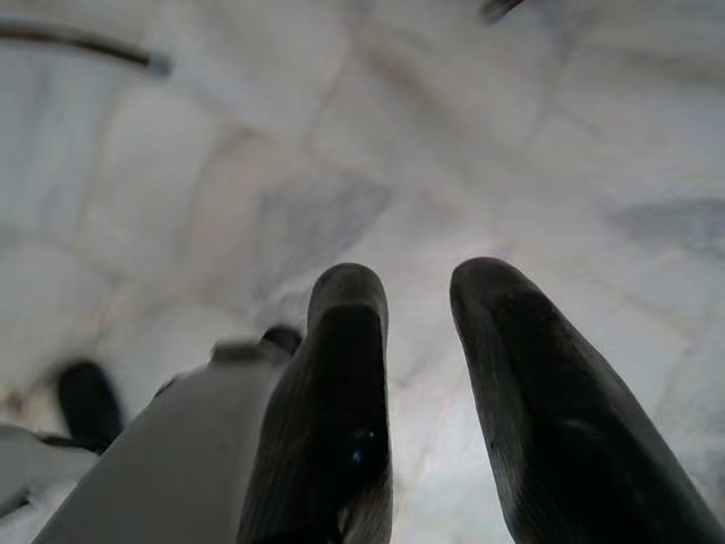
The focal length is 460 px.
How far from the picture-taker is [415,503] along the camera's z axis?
0.617m

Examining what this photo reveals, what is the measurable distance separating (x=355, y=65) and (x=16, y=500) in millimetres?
599

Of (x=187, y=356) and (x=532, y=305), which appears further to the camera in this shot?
(x=187, y=356)

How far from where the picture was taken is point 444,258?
0.630 meters

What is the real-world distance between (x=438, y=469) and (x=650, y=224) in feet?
1.487

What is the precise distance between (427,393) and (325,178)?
12.91 inches

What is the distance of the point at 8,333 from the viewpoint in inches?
24.67

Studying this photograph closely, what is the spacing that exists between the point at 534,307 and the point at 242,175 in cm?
61.2

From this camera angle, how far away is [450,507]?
2.024ft

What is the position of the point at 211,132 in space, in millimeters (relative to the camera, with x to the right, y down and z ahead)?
(-216, -192, 636)

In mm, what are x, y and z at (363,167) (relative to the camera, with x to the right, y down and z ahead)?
(-3, -141, 636)

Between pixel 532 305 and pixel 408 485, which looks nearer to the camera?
pixel 532 305

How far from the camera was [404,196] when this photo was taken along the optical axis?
635 millimetres

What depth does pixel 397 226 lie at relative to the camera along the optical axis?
63.4 centimetres

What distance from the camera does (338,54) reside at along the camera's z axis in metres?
0.639

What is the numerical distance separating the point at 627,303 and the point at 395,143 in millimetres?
391

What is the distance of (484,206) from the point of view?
0.634 metres

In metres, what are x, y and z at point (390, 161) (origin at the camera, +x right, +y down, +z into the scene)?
(0.035, -0.149, 0.636)

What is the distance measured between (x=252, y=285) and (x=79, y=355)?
257mm

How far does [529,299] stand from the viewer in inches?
2.93
